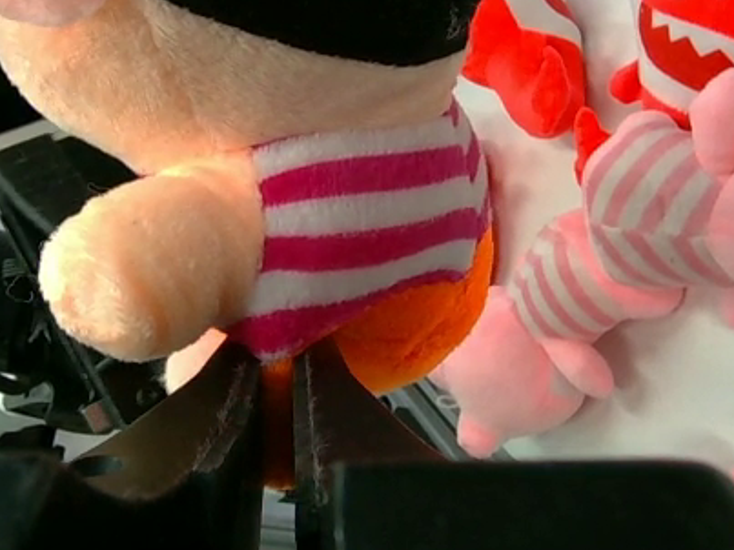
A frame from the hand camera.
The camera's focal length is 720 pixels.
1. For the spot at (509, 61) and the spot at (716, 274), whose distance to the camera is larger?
spot at (509, 61)
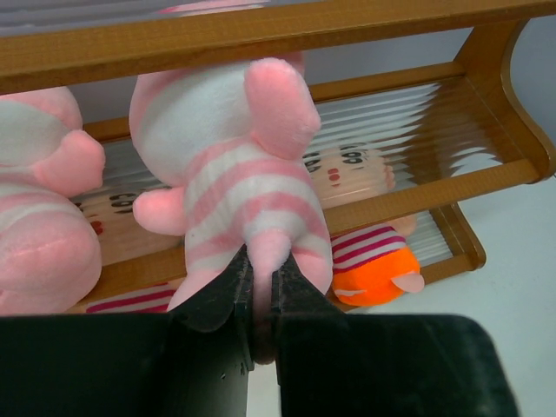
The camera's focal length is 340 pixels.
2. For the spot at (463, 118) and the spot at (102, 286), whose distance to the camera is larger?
spot at (463, 118)
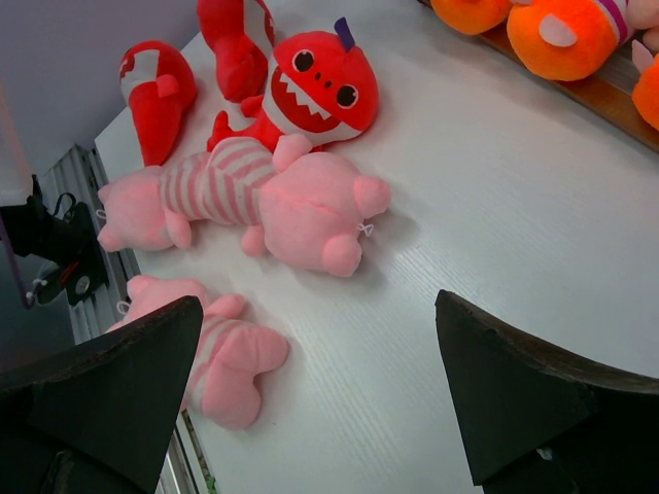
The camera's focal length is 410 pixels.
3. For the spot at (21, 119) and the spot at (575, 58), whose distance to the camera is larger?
spot at (21, 119)
